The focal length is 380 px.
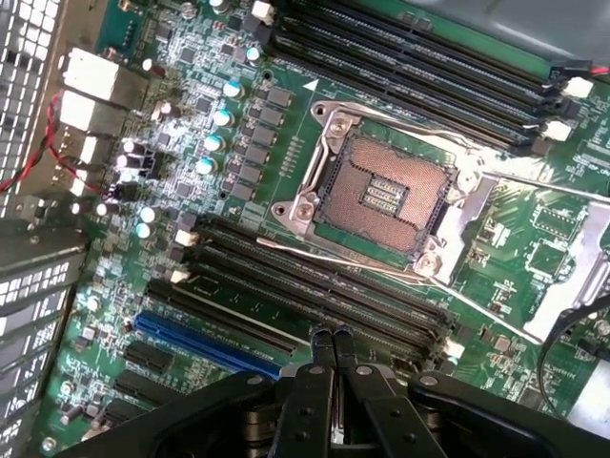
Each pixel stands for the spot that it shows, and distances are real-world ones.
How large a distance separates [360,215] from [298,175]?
3.9cm

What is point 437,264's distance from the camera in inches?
7.63

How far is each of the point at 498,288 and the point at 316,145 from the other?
0.399 feet

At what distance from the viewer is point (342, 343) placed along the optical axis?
138 millimetres

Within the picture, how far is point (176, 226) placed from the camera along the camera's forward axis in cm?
20.7

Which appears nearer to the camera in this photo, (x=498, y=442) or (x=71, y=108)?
(x=498, y=442)

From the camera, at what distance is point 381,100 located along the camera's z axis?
190 millimetres

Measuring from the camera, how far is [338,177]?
19.4 centimetres

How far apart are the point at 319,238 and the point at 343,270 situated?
0.071 feet

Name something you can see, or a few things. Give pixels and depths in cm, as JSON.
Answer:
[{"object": "open CPU socket", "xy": [382, 192], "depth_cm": 19.5}]

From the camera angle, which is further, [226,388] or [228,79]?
[228,79]

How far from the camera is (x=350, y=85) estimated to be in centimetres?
18.8

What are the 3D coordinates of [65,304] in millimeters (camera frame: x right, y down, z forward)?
(-139, 42, 217)

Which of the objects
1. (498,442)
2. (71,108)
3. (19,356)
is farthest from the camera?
(19,356)

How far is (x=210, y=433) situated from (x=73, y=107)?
0.532 feet

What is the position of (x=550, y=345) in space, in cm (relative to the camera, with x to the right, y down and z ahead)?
(11.8, 5.4, 17.8)

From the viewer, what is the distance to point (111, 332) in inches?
8.68

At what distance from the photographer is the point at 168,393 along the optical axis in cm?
21.9
